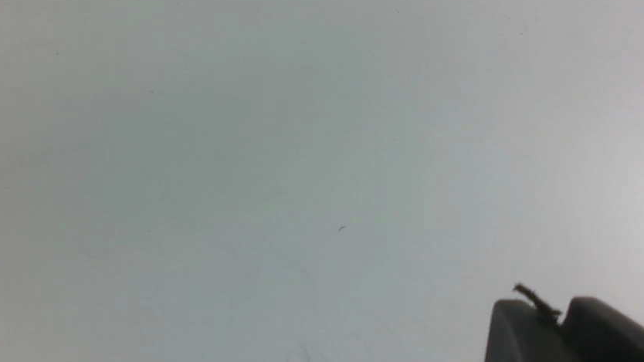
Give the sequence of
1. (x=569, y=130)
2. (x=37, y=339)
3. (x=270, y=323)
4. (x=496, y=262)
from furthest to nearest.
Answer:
1. (x=569, y=130)
2. (x=496, y=262)
3. (x=270, y=323)
4. (x=37, y=339)

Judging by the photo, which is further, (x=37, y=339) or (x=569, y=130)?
(x=569, y=130)

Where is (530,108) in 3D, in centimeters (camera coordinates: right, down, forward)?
(11.3, -4.0, 39.0)

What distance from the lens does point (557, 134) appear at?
0.389 m

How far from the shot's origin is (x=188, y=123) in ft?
1.103

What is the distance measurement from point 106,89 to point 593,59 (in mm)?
272

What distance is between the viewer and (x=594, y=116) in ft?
1.309

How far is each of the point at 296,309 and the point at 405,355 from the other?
0.056 metres

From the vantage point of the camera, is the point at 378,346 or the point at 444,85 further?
the point at 444,85

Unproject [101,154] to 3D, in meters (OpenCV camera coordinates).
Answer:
(-0.103, -0.012, 0.321)

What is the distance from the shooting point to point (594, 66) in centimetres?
41.0

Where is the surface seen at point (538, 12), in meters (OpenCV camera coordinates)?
(0.125, -0.098, 0.413)

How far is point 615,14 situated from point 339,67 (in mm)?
179

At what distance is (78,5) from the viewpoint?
341mm

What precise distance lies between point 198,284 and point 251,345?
36 millimetres

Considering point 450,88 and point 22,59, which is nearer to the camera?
point 22,59

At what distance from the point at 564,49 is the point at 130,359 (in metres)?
0.290

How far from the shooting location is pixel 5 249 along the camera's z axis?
0.974 ft

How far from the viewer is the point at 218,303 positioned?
0.313m

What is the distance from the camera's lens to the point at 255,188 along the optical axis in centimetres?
33.5

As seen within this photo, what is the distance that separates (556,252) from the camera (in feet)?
1.200

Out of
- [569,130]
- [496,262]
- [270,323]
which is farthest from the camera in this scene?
[569,130]

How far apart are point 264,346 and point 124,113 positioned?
0.421 feet
